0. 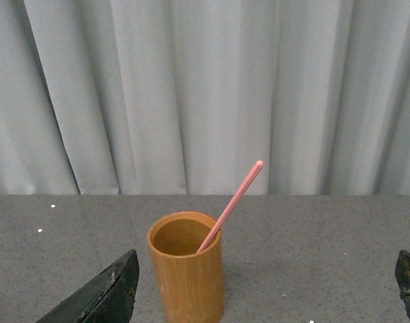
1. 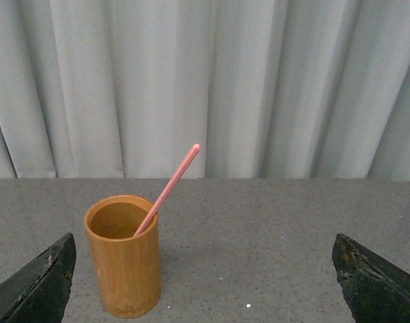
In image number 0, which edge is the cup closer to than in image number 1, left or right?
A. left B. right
B. right

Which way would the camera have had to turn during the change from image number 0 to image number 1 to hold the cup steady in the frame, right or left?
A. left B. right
A. left

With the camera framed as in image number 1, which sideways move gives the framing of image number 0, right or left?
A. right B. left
B. left

